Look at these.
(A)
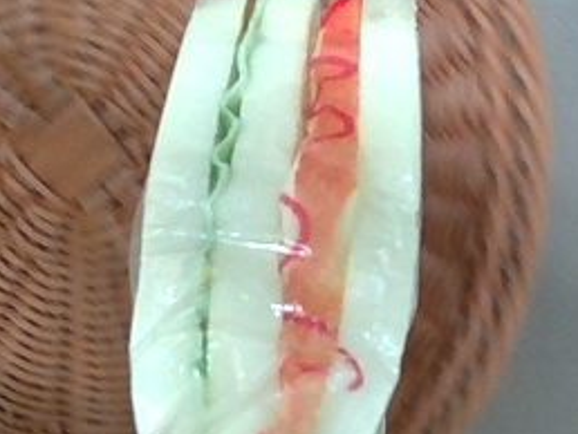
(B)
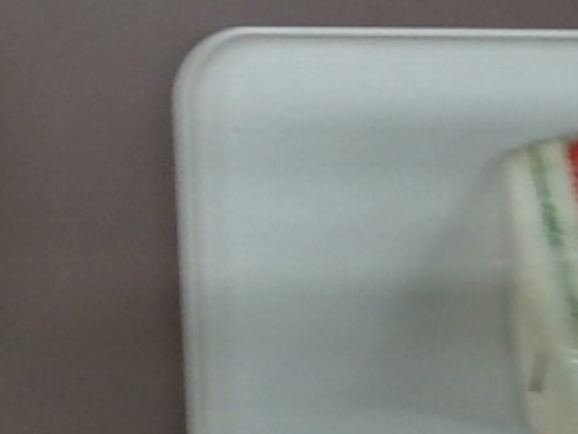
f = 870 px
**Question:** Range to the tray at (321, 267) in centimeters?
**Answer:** 41.9 centimeters

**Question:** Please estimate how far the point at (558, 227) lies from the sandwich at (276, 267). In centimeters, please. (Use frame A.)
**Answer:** 18.6 centimeters

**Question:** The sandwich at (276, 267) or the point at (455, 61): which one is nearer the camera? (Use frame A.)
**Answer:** the sandwich at (276, 267)

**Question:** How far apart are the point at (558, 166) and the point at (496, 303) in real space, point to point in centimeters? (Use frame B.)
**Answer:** 7.6 centimeters

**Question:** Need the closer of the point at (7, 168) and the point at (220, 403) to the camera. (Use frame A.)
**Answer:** the point at (220, 403)

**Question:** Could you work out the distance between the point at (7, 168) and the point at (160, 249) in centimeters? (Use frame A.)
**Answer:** 17.8 centimeters

